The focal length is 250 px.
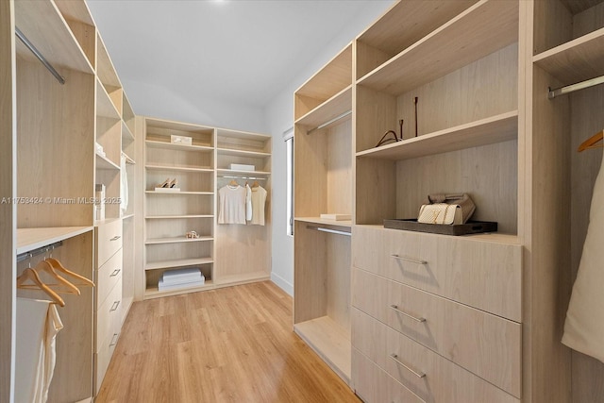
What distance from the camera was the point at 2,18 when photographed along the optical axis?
0.66 meters

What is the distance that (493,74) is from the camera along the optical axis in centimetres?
120

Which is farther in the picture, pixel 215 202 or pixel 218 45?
pixel 215 202

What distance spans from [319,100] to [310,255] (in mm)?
1480

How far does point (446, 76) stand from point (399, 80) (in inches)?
9.8

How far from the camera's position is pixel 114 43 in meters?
2.48

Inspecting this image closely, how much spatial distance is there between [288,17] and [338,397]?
9.25 feet

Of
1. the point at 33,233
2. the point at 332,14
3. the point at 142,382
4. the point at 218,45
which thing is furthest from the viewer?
the point at 218,45

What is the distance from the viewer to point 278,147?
3514mm

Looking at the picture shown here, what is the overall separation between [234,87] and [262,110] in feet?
2.37

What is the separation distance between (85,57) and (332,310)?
8.10 ft

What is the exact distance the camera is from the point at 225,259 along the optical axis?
3.60 m

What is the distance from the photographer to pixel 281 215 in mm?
3434

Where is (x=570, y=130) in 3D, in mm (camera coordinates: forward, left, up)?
(973, -1043, 275)

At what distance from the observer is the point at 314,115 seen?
81.9 inches

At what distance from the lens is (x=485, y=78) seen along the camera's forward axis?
4.02 feet

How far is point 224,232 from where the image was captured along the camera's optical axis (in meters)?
3.61

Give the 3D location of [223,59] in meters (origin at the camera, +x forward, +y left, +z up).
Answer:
(2.74, 0.86, 1.55)

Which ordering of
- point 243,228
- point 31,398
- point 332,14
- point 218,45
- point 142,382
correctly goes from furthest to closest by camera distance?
point 243,228 > point 218,45 > point 332,14 > point 142,382 > point 31,398

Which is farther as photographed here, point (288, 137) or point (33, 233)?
point (288, 137)

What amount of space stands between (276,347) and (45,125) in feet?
6.76

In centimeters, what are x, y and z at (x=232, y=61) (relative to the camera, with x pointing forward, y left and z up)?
(278, 77, 155)

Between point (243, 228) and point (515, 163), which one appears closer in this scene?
point (515, 163)
